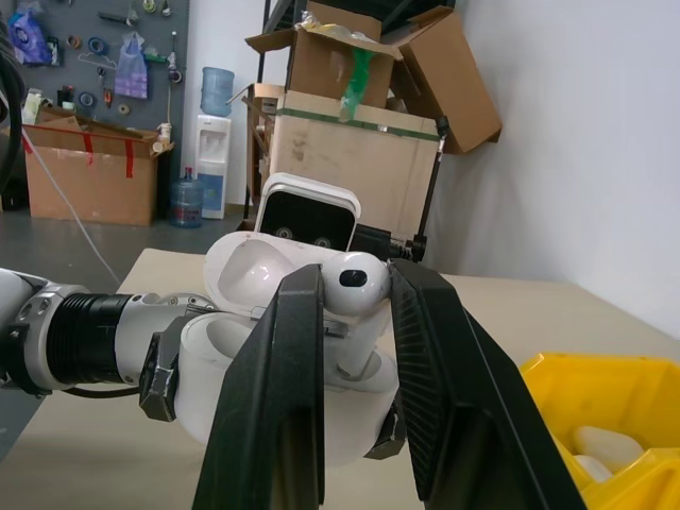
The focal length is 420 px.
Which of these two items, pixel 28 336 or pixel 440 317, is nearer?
pixel 440 317

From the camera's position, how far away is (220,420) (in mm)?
60

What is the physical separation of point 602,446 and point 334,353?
364 millimetres

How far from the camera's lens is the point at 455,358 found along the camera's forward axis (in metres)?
0.065

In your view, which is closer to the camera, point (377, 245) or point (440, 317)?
point (440, 317)

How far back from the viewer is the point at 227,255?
0.380ft

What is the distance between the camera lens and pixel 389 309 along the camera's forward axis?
103mm

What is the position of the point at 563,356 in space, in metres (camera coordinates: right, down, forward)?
(0.206, 0.092, 0.372)

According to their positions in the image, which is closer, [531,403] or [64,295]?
[531,403]

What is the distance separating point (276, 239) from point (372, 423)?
5.6 cm

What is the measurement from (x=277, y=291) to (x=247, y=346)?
1.8 cm

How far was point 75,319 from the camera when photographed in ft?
0.838

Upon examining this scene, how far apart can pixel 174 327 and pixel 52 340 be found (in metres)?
0.184

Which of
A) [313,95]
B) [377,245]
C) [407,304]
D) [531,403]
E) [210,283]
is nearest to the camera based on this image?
[531,403]

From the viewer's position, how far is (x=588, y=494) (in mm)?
277

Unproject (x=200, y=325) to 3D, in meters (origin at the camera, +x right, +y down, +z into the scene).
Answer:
(-0.035, 0.019, 0.111)

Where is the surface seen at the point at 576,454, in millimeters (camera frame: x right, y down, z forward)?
(217, 180, 371)

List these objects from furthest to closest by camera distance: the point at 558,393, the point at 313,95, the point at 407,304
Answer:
1. the point at 313,95
2. the point at 558,393
3. the point at 407,304

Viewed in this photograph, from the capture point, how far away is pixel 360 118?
3.080 ft

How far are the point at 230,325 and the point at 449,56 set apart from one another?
3.215ft

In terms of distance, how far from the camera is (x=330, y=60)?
3.008 feet

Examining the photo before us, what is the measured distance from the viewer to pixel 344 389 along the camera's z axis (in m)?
0.103

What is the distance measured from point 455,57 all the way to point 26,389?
3.194ft
